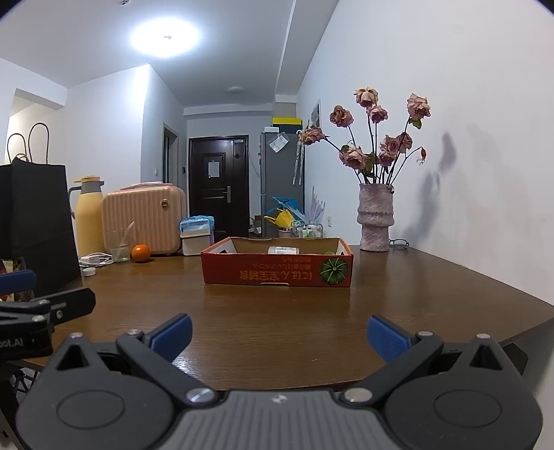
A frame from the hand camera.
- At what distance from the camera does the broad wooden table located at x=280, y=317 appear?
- 40.8 cm or so.
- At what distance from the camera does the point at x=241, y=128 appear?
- 496.7 cm or so.
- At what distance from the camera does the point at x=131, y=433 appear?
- 3.5 cm or so.
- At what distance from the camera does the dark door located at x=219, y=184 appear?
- 506.6 cm or so.
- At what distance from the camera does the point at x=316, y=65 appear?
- 248.2 cm or so.
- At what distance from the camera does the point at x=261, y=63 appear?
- 308.4 cm or so.
